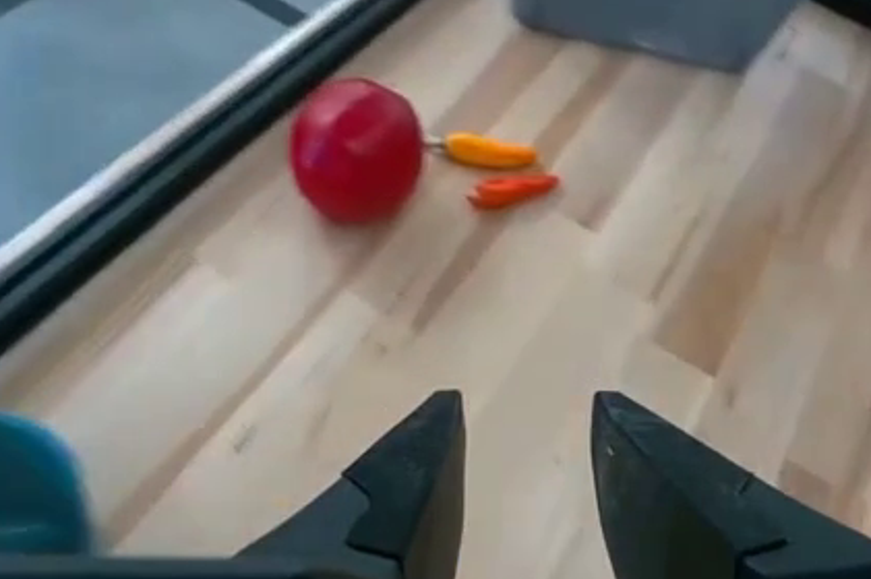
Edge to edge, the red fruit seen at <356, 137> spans 63 mm.
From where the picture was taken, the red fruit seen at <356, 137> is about 310 mm away.
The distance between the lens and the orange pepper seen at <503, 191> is 365 mm.
